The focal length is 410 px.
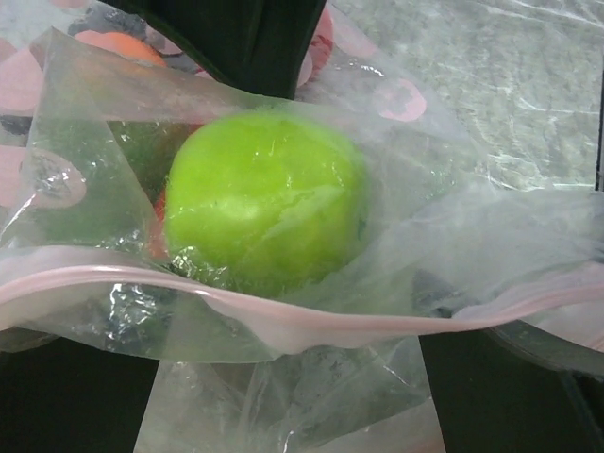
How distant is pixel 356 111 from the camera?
22.2 cm

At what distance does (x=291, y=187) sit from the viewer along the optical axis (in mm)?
121

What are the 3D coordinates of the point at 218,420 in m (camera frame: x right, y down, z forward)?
(-0.034, 0.080, 0.168)

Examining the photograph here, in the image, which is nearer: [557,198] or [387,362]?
[387,362]

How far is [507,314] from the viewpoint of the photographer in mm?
97

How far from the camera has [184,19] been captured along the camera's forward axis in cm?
12.6

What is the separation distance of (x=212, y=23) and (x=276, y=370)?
0.13m

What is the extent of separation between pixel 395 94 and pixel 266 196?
14.5cm

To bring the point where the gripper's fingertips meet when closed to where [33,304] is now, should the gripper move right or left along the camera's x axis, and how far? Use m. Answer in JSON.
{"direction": "left", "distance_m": 0.056}

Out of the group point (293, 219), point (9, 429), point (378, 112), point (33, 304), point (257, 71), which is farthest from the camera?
point (378, 112)

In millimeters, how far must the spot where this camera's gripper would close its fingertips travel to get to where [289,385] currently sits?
48

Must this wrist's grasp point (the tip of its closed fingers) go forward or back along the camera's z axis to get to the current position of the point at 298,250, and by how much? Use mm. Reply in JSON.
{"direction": "back", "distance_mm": 30}

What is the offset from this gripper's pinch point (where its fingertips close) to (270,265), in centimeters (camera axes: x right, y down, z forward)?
(-0.6, -0.7, -3.1)

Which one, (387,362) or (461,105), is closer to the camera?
(387,362)

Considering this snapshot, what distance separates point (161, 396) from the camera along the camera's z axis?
0.575 feet

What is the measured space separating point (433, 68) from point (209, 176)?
0.18 meters

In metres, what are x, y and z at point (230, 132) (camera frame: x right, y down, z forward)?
(-0.023, -0.030, 0.132)

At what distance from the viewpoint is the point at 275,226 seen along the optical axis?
117 millimetres

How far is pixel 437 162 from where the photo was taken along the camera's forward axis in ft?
0.67

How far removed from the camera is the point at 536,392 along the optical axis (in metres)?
0.07

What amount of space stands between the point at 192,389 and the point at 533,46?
0.26 metres

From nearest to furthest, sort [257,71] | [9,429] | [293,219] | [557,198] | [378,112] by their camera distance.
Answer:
[9,429], [293,219], [257,71], [557,198], [378,112]

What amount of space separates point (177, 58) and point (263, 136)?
11.9 centimetres

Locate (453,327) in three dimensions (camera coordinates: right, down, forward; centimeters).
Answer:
(3.6, 2.4, 9.6)

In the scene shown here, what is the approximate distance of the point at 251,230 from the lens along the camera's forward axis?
4.58 inches

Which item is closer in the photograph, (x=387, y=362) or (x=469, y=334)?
(x=469, y=334)
